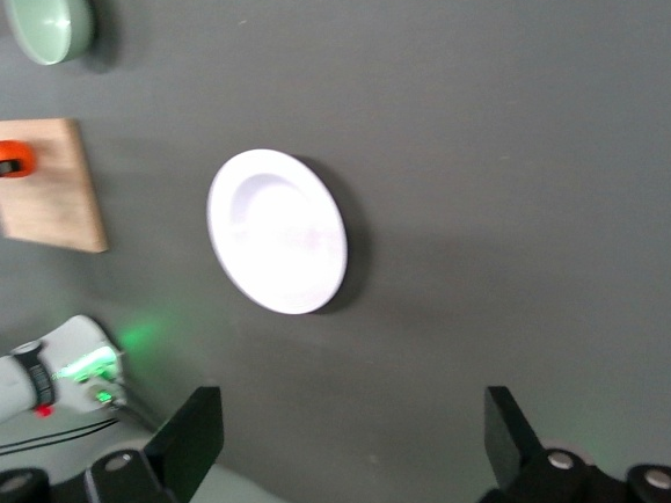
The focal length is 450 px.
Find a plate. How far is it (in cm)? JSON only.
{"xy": [276, 230], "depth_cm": 60.2}
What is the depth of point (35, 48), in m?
0.672
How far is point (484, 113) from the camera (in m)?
0.438
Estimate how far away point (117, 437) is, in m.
0.971
